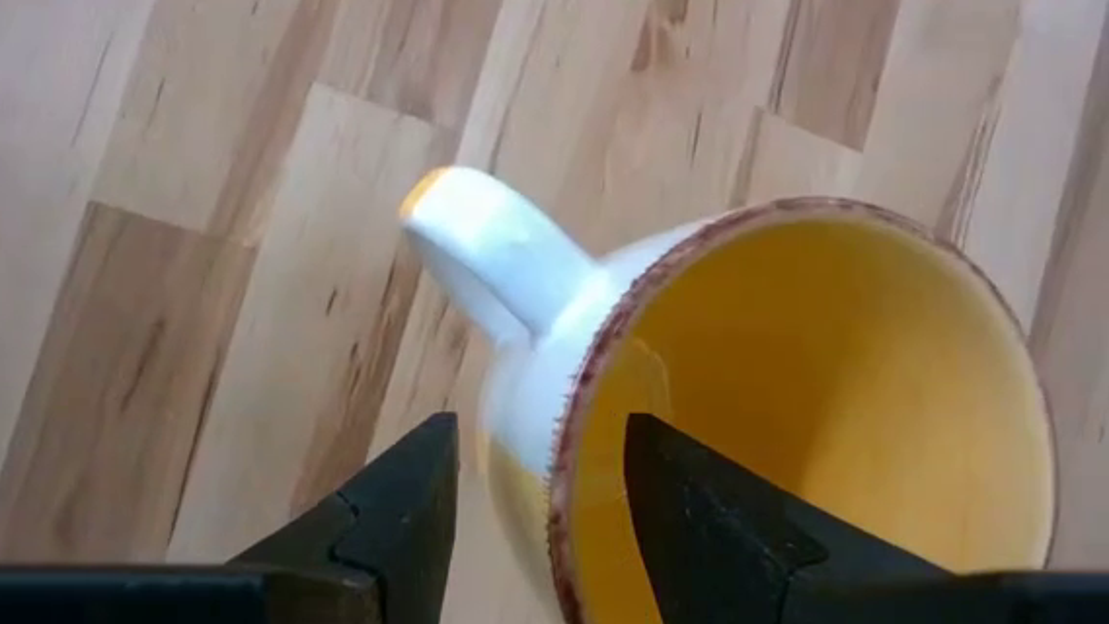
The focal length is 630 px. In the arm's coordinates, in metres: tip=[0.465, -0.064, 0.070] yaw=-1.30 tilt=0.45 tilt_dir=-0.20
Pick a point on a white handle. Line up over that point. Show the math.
White handle: pixel (488, 231)
Spot straight below the gripper: (472, 409)
Offset right in the image ≈ -0.013 m (measured parallel to the ground, though from here the point appears right of the landing spot)
Offset up in the image ≈ 0.034 m
Image right, in the arm's axes = (cos(yaw), sin(yaw)) = (cos(-1.30), sin(-1.30)) = (0.267, -0.964)
Image up, in the arm's axes = (-sin(yaw), cos(yaw)) = (0.964, 0.267)
Move = offset right × image right + offset up × image up = -0.013 × (0.267, -0.964) + 0.034 × (0.964, 0.267) = (0.029, 0.022) m
Goal = tip + move = (0.465, -0.064) + (0.029, 0.022) = (0.494, -0.042) m
Distance to move = √(0.029² + 0.022²) = 0.036 m
Lined up to begin with (within 0.02 m)? 0.036 ≥ 0.02, so no
